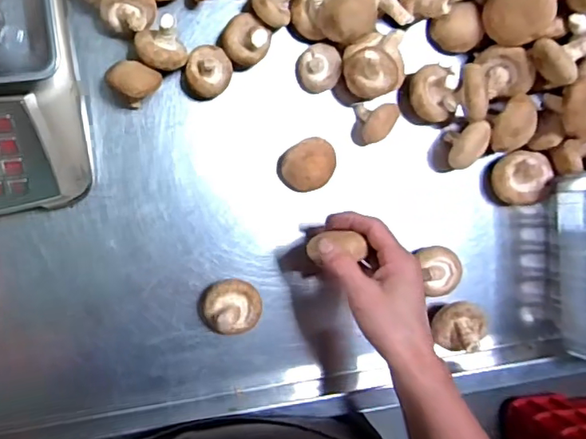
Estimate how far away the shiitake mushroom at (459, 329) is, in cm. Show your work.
Edge pixels: (430, 326), (487, 326)
Real size ≈ 5.6 cm
Size in pixels = 487 - 430 = 57 px
Focal length ≈ 540 px
Depth = focal length · real size / size in pixels = 540 · 5.6 / 57 = 53.1 cm
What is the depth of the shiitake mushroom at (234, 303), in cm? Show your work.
Edge pixels: (199, 307), (262, 307)
Real size ≈ 5.9 cm
Size in pixels = 262 - 199 = 63 px
Depth = focal length · real size / size in pixels = 540 · 5.9 / 63 = 50.6 cm
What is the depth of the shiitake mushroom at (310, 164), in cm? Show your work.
Edge pixels: (277, 164), (336, 164)
Real size ≈ 5.6 cm
Size in pixels = 336 - 277 = 59 px
Depth = focal length · real size / size in pixels = 540 · 5.6 / 59 = 51.3 cm
